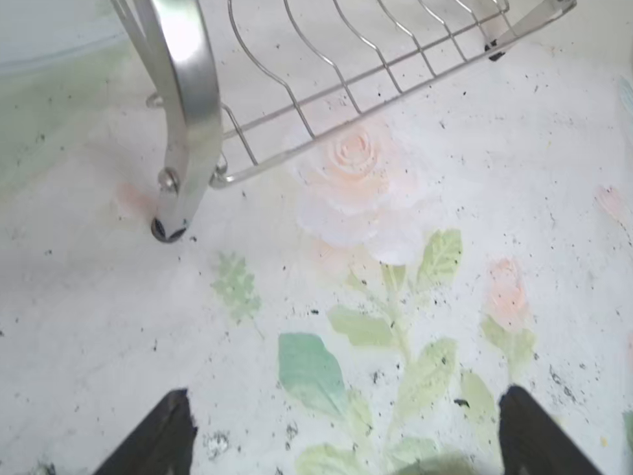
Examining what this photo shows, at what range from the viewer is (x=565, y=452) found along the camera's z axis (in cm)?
7.8

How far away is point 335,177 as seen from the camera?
27.6 centimetres

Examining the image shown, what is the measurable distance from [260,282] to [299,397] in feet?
0.195

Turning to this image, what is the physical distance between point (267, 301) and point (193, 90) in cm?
15.2

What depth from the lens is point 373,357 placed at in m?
0.268

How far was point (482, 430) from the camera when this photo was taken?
0.291 meters

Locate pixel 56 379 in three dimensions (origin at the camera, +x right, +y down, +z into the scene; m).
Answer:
(-0.108, 0.054, 0.204)

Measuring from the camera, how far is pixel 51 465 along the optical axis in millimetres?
200

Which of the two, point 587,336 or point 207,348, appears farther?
point 587,336

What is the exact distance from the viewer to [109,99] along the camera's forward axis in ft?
0.750

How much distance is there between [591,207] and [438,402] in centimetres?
23.7

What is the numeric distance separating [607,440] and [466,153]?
22.7cm

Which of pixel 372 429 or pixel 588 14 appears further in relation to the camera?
pixel 588 14

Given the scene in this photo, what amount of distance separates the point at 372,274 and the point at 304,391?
0.242 feet

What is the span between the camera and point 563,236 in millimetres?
359

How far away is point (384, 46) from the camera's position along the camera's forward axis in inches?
12.28

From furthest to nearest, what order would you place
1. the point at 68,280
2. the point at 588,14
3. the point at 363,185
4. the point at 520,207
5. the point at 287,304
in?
1. the point at 588,14
2. the point at 520,207
3. the point at 363,185
4. the point at 287,304
5. the point at 68,280

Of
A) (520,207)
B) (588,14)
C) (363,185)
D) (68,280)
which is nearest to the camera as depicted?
(68,280)

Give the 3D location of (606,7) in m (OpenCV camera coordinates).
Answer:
(0.355, -0.261, 0.473)

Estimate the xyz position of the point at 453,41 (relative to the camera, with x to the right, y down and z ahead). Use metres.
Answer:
(0.116, -0.154, 0.341)

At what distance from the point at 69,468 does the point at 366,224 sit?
7.11 inches

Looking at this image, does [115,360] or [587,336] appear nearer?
[115,360]

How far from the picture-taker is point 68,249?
212mm
